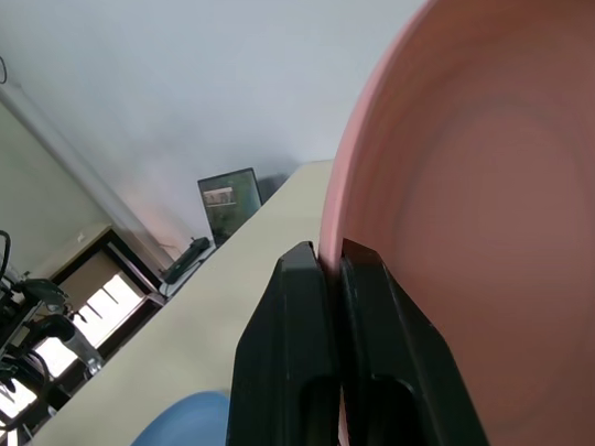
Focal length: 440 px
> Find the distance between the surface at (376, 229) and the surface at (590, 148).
10.5 centimeters.
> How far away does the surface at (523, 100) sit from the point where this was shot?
15.0 centimeters.
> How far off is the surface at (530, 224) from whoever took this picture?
15.6 centimeters.
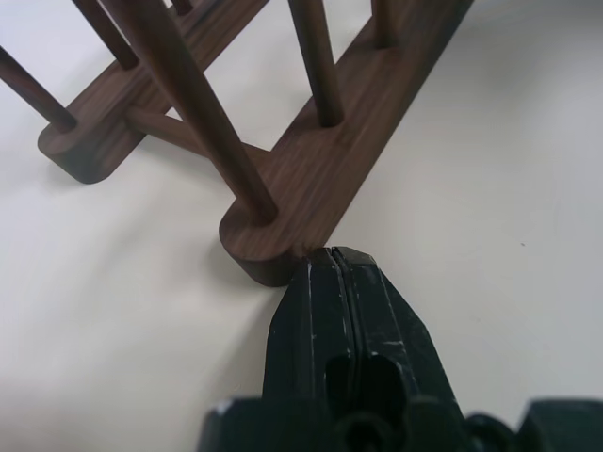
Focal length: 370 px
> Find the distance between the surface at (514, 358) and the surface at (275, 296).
6.1 centimeters.
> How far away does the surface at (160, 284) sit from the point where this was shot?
11.5 centimeters.
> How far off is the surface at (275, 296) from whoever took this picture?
10.6 centimeters.
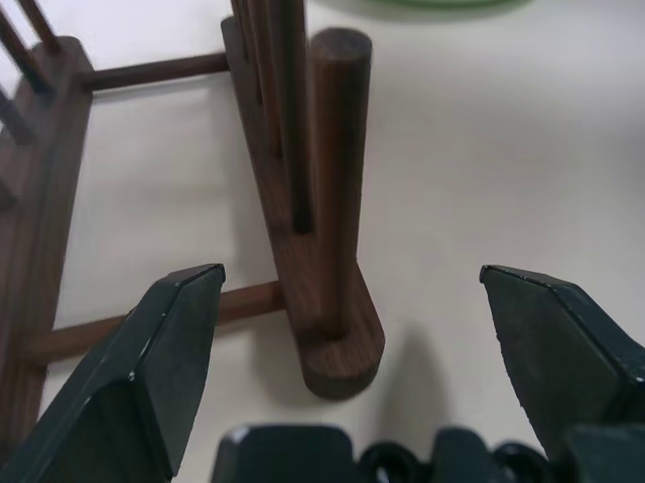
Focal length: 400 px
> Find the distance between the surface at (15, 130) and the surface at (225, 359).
12.4 centimeters.
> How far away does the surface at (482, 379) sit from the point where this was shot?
11.2 centimeters.
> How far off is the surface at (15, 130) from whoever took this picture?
15.0 centimeters.
